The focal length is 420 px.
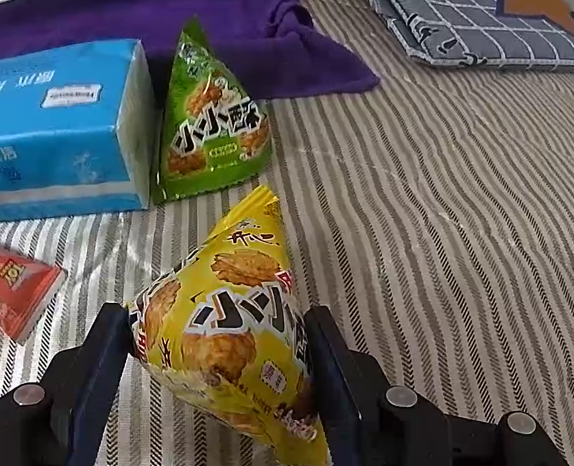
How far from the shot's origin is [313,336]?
10.2cm

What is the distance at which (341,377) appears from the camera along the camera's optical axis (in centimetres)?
8.6

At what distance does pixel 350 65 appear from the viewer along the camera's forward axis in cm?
26.5

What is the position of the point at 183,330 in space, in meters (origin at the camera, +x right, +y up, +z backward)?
(-0.021, -0.020, -0.084)

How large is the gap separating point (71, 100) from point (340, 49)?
0.18 meters

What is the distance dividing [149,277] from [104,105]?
7.6 centimetres

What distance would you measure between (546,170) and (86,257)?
0.879 feet

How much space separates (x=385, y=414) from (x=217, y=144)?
15.4 cm

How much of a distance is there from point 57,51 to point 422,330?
22.4cm

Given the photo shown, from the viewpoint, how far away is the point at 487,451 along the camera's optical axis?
7.0 centimetres

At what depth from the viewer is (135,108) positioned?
180 millimetres

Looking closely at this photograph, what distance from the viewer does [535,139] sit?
25.4 centimetres

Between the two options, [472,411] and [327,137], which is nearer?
[472,411]

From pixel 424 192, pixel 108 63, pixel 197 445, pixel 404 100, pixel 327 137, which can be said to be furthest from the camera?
pixel 404 100

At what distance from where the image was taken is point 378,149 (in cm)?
23.4

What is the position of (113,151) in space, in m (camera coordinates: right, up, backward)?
(-0.070, 0.033, -0.160)

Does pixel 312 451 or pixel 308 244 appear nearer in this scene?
pixel 312 451

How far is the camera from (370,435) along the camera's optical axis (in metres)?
0.07

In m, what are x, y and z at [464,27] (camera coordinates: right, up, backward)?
(0.154, 0.164, -0.299)

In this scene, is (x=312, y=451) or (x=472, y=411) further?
(x=472, y=411)

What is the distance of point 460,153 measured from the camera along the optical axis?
0.777 ft

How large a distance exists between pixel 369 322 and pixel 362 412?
94 mm

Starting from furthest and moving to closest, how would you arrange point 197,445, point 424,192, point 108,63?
point 424,192, point 108,63, point 197,445
